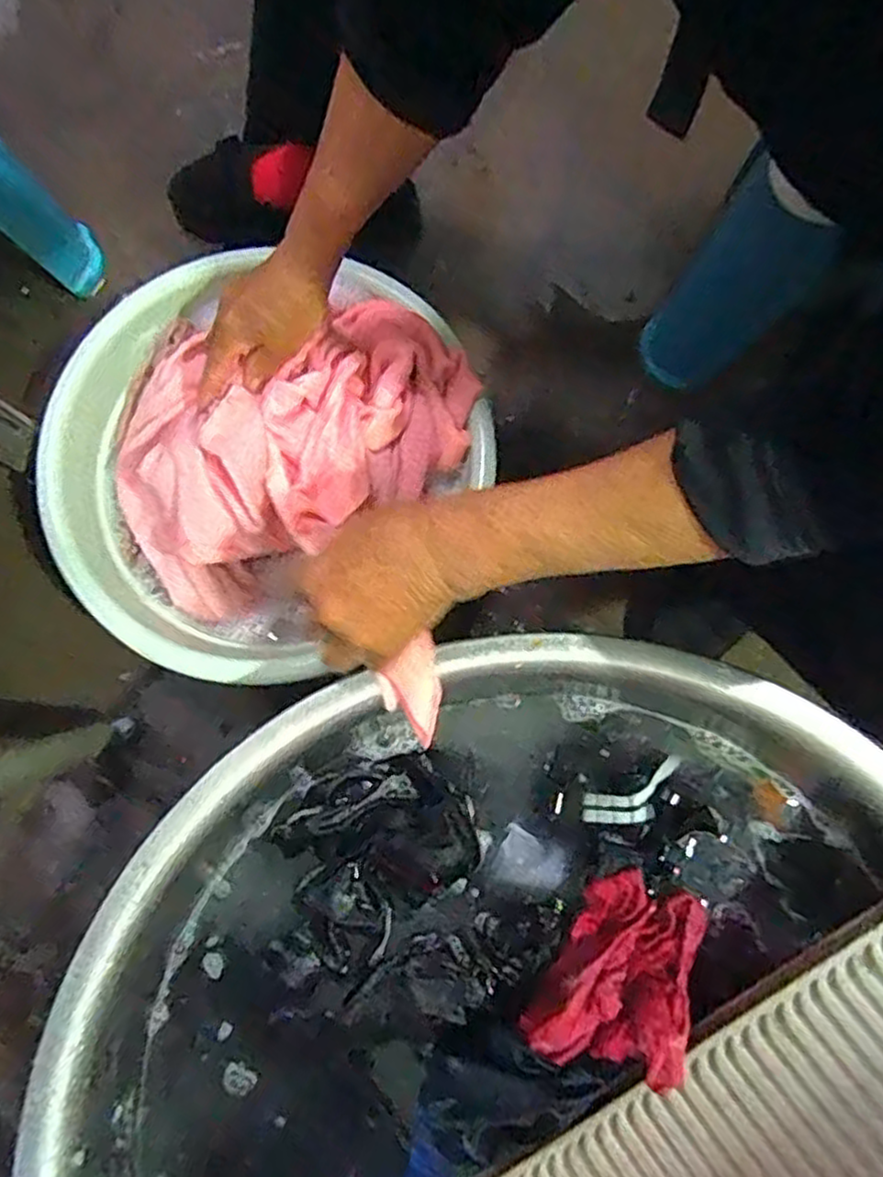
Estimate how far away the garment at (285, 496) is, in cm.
57.6
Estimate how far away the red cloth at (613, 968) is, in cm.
50.0
